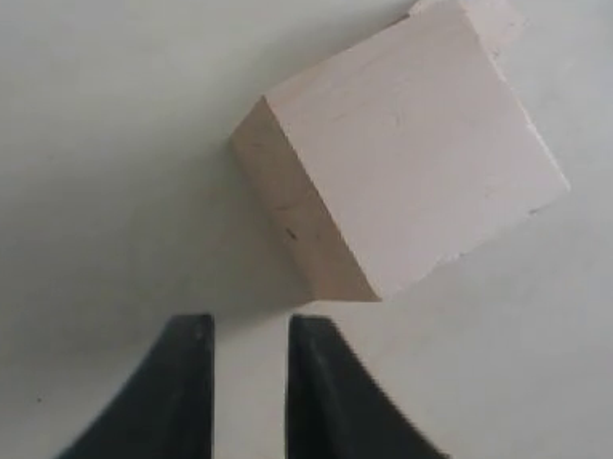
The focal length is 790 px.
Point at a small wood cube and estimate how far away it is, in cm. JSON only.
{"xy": [399, 152], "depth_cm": 25.9}
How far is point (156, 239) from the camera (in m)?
0.318
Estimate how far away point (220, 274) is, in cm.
32.0
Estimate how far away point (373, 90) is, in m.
0.263
